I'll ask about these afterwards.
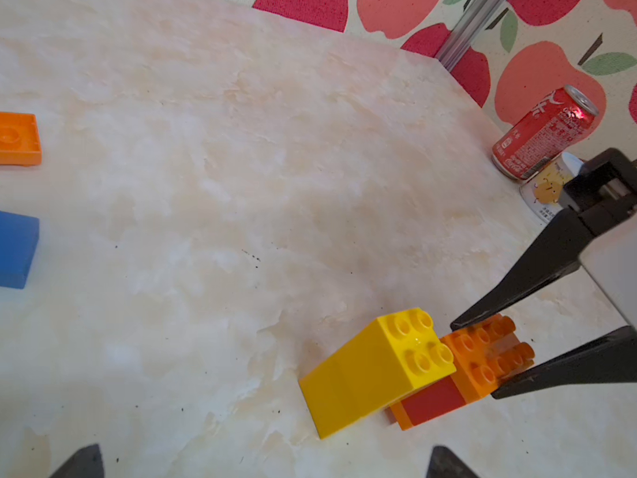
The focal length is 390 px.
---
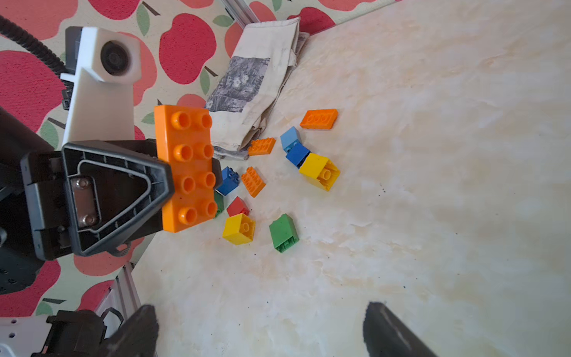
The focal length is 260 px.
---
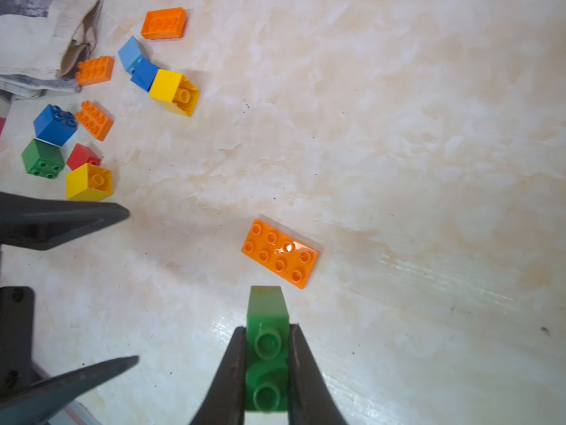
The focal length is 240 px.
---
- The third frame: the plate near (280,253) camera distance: 206 mm
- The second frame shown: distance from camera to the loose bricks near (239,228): 395 mm
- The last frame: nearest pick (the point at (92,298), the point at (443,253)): The point at (443,253)
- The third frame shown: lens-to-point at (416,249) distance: 186 mm
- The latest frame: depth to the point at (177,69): 290 mm
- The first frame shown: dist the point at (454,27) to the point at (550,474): 768 mm
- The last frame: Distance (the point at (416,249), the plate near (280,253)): 103 mm
